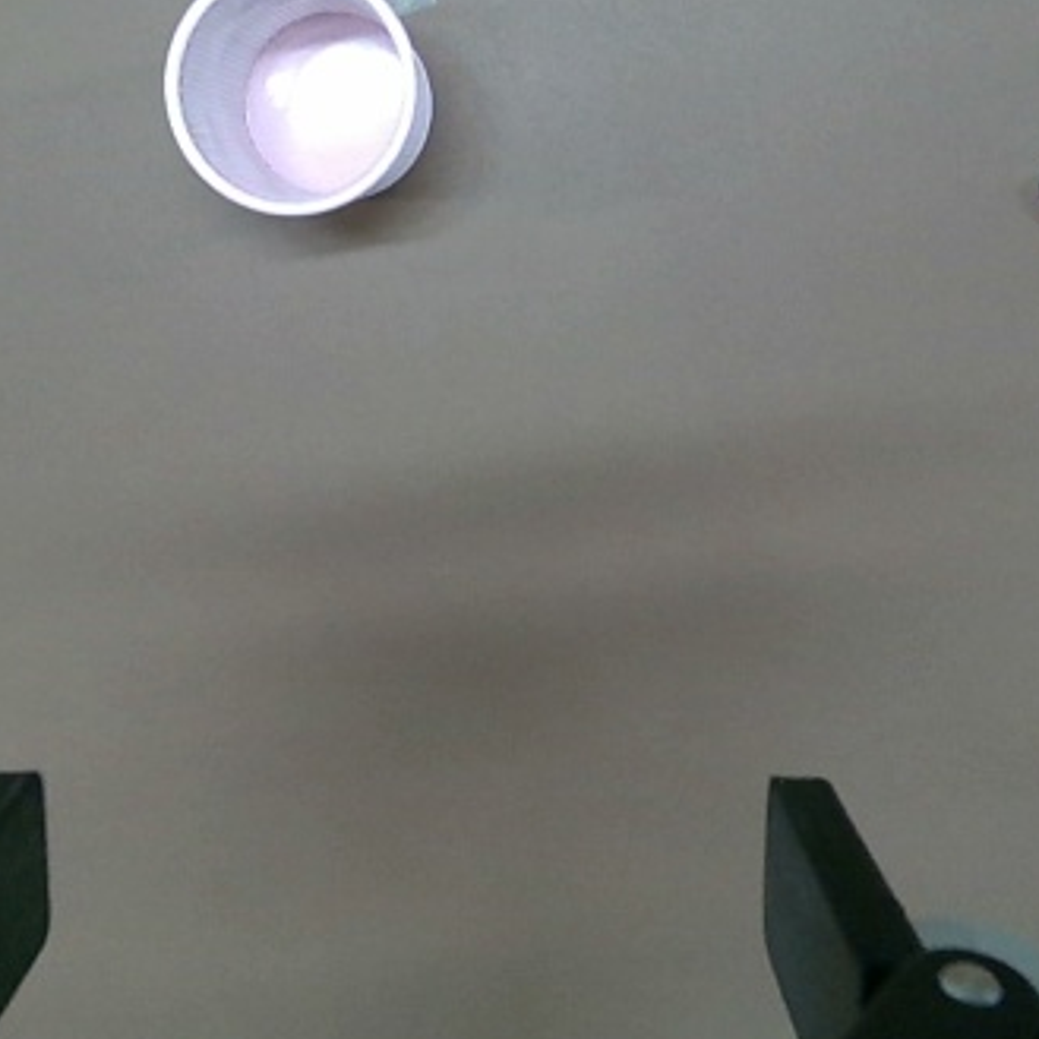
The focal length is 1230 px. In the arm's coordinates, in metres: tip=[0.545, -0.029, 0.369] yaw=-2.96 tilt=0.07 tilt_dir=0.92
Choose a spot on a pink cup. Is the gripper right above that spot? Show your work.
Pink cup: pixel (298, 90)
Spot straight below the gripper: (506, 370)
Offset right in the picture ≈ -0.086 m
Offset up in the picture ≈ 0.122 m
Picture right, in the arm's axes = (cos(yaw), sin(yaw)) = (cos(-2.96), sin(-2.96)) = (-0.984, -0.181)
Picture up, in the arm's axes = (-sin(yaw), cos(yaw)) = (0.181, -0.984)
Move = offset right × picture right + offset up × picture up = -0.086 × (-0.984, -0.181) + 0.122 × (0.181, -0.984) = (0.107, -0.104) m
Goal = tip + move = (0.545, -0.029) + (0.107, -0.104) = (0.652, -0.133) m
Length of the move = √(0.107² + (-0.104)²) = 0.149 m
Lined up (within 0.02 m)? 0.149 ≥ 0.02, so no
